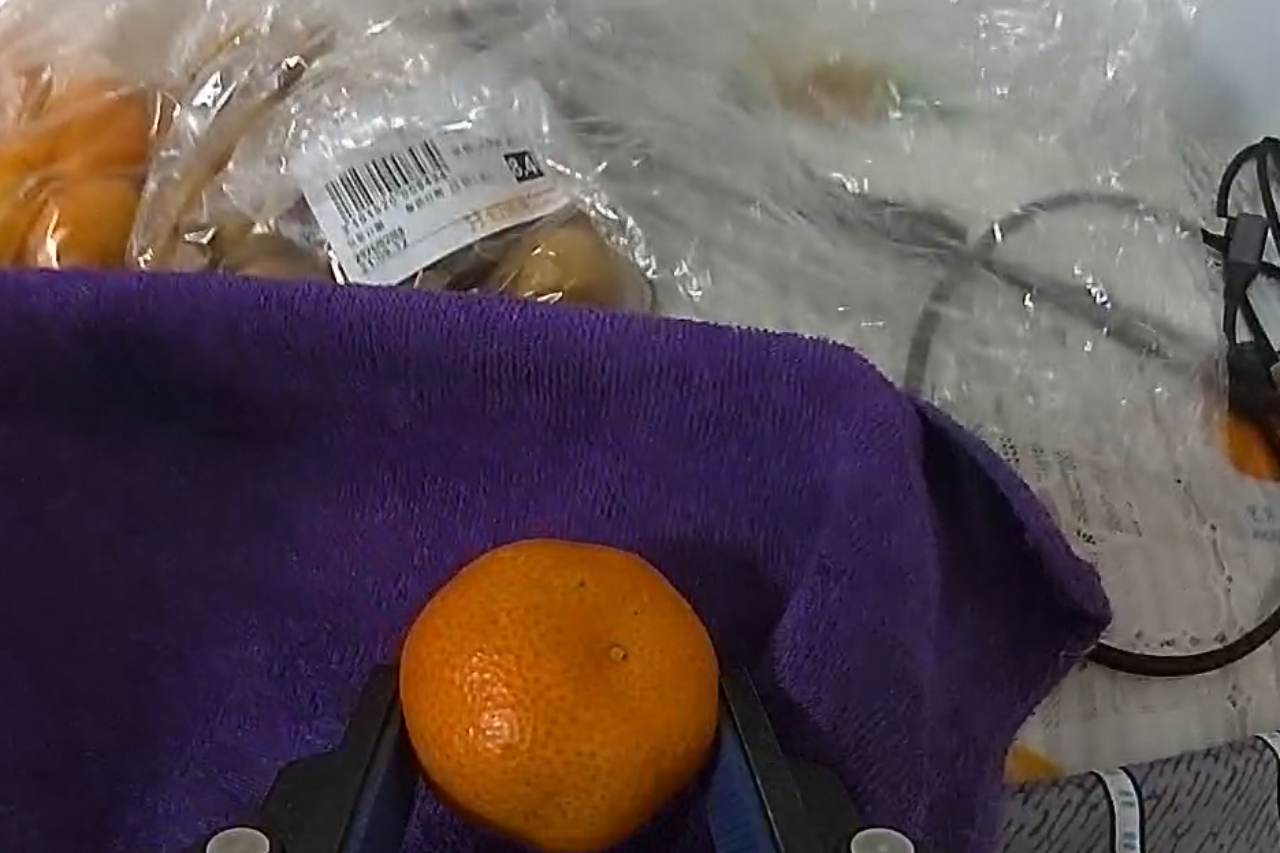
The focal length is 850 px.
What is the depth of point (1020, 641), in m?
0.125
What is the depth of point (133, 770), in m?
0.125
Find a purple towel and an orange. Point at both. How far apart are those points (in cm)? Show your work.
Purple towel: pixel (99, 540), depth ~ 14.9 cm
Orange: pixel (554, 670), depth ~ 9.4 cm
Difference across the image ~ 9.1 cm
Depth difference = 14.9 - 9.4 = 5.5 cm
Distance = sqrt(difference across the image**2 + depth difference**2) = sqrt(9.1**2 + 5.5**2) = 10.6 cm
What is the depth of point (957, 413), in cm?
15.6
